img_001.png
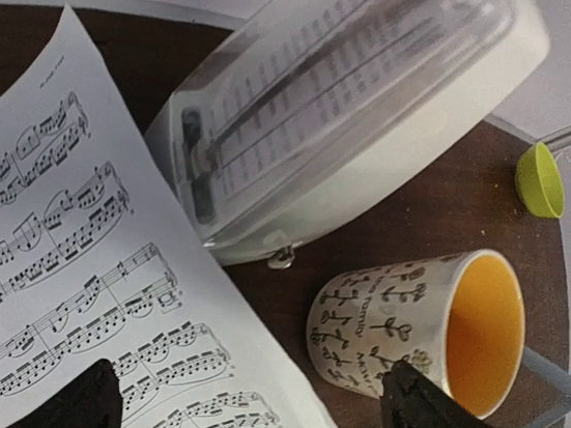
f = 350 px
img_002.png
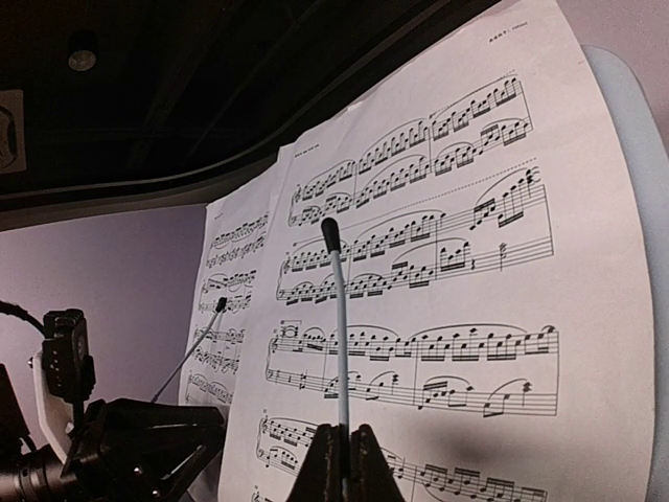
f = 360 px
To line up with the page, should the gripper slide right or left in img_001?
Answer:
Left
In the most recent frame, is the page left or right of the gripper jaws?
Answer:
Right
